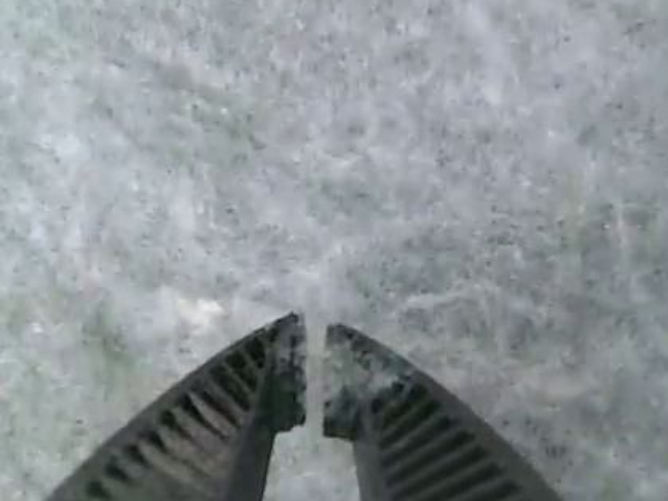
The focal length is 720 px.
Work out how far point [179, 120] is from the camera's viewpoint. Measure in millimetres. No need to be exact. Reply in plain English.

149 mm, roughly.

Work out how far point [354, 426] is from the camera's viewpoint. Measure in millimetres. No need to be exact. Reply in plain English.

112 mm, roughly.

Work out how far point [362, 94] is from the camera's viewpoint. Measure in millimetres. No need to be exact. Reply in plain English.

147 mm, roughly.

Work out how far point [67, 219] is from the camera's viewpoint. Measure in millimetres. No need to be exact. Reply in plain English.

149 mm, roughly.

Work out how far point [397, 284] is from the camera's viewpoint. Measure in millimetres. No need to be exact. Reply in plain English.

143 mm, roughly.

